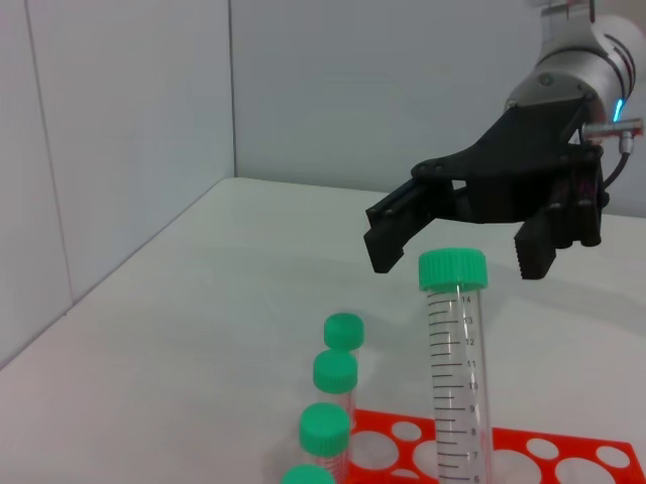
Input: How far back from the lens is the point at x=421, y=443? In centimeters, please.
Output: It's about 32.5 cm away.
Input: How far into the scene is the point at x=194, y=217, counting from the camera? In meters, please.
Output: Maybe 0.712 m.
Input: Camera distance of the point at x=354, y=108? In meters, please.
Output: I'd estimate 0.787 m.
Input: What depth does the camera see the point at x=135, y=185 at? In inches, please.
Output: Roughly 23.7 in.
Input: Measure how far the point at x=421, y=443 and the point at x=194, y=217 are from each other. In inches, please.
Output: Roughly 17.9 in in a straight line.
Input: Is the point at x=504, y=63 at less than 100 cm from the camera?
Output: Yes
